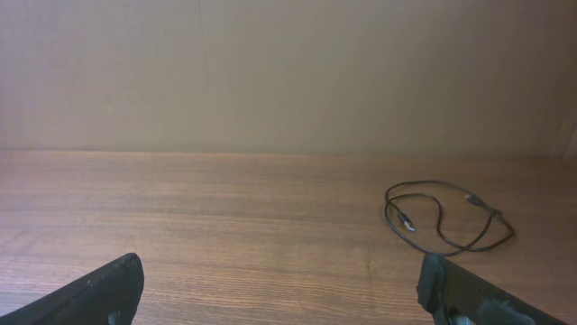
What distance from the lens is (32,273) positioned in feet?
1.123

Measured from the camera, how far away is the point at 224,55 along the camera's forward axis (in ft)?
1.868

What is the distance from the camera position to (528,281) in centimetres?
31.5

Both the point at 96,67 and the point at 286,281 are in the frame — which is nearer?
the point at 286,281

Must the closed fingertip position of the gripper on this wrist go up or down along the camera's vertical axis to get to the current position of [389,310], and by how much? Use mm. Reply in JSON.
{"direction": "down", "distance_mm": 112}

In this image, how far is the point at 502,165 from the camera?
56.6 cm

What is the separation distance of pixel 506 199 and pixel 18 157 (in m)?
0.973

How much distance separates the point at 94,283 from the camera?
0.233ft

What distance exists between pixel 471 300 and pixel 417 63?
557 millimetres

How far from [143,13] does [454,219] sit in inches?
25.21

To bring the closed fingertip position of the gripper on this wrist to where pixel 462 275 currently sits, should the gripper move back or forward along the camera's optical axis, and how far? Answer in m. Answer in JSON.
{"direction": "back", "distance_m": 0.018}

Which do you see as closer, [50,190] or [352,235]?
[352,235]

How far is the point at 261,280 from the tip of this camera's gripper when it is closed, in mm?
252

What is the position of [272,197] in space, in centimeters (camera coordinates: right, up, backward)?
(-2.1, -5.8, -48.2)

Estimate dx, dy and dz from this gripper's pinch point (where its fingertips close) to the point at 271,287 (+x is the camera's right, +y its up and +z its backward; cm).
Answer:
(-1.5, -10.2, -22.2)

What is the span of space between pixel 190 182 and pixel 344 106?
33.4cm

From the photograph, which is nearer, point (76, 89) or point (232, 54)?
point (232, 54)

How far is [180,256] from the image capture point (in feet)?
1.185

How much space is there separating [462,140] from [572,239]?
0.270 meters

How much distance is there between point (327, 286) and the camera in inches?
12.45

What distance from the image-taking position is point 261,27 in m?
0.541

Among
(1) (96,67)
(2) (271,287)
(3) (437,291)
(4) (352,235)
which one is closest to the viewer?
(3) (437,291)

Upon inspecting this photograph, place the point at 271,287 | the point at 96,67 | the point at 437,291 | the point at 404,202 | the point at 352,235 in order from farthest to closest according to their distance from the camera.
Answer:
the point at 96,67
the point at 404,202
the point at 352,235
the point at 271,287
the point at 437,291

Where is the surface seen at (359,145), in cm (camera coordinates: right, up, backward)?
(15.8, 3.4, -62.7)

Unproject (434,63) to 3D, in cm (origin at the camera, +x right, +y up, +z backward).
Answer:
(27.7, 18.2, -54.1)

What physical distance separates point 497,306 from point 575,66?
2.260 feet

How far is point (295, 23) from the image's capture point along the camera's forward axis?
53.4 cm
